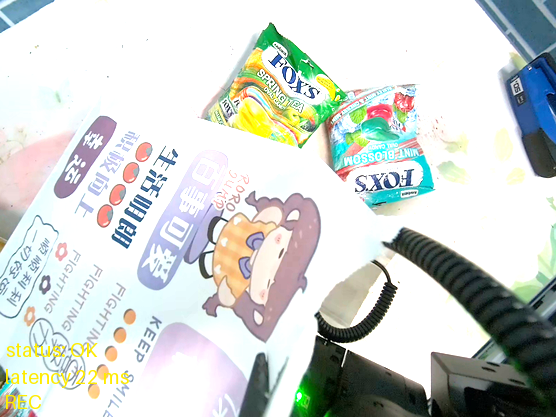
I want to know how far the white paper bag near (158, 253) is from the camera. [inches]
5.1 in
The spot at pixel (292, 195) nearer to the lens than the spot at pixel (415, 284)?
yes
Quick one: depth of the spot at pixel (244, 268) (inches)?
4.5 in
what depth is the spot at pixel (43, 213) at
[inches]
6.4 in
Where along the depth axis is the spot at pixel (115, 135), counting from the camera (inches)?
6.6 in
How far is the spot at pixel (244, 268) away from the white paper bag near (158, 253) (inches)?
2.1 in
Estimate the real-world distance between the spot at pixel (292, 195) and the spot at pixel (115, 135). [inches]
5.5 in
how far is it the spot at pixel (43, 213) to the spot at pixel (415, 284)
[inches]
15.6 in
